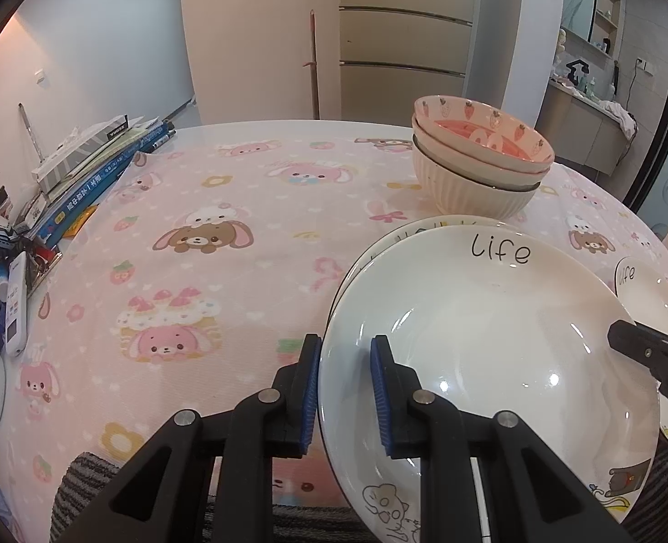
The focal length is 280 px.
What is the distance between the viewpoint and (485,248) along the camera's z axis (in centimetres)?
16.5

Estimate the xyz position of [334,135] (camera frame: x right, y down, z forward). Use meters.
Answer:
(0.000, -0.182, 0.343)

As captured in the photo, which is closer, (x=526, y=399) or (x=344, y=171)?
(x=526, y=399)

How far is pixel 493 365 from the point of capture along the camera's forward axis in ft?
0.46

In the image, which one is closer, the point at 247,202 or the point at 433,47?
the point at 247,202

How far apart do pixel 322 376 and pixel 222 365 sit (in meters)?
0.08

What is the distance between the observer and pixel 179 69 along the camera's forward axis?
2361 mm

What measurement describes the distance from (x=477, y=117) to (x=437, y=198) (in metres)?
0.11

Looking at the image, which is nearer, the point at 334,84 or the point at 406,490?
the point at 406,490

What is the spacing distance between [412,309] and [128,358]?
187 millimetres

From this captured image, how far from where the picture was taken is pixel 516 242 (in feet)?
0.53

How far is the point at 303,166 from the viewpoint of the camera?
0.29 metres

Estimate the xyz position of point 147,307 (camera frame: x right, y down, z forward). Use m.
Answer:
(-0.137, 0.026, 0.172)

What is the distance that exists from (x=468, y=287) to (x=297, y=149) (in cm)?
25.5

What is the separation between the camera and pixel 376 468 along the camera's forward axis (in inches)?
3.46

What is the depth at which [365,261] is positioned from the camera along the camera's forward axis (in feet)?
0.48

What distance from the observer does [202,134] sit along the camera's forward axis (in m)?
0.37
